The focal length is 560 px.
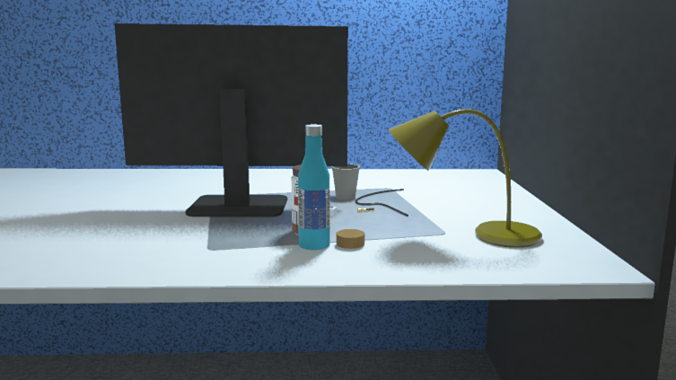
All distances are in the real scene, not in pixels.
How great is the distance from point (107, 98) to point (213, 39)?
65.3cm

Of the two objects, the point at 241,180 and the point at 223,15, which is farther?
the point at 223,15

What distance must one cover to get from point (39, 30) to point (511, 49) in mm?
1409

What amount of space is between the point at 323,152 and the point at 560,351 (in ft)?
2.371

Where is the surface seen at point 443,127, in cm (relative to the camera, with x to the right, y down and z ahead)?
(20.4, -12.1, 107.5)

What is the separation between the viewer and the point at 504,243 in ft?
3.543

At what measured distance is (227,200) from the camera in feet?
4.346

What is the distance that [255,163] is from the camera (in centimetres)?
133.0

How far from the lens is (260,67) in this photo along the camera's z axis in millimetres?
1277

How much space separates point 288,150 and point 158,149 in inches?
11.86

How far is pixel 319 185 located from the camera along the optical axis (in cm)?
103.8

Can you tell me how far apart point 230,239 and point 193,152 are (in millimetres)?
298

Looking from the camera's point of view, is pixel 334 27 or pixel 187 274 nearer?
pixel 187 274

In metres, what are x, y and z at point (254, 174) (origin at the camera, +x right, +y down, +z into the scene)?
(-0.253, -0.047, 1.724)

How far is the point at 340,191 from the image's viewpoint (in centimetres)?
142.0

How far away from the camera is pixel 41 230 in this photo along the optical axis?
46.90 inches

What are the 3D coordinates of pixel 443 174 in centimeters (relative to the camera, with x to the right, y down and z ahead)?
(32.7, -4.7, 173.0)

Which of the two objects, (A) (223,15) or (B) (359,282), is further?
(A) (223,15)

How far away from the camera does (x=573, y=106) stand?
122.4 cm

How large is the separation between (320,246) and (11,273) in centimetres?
52.1

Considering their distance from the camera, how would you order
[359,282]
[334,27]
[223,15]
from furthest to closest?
[223,15], [334,27], [359,282]

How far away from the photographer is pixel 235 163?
1303 millimetres

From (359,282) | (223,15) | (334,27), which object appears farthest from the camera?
(223,15)
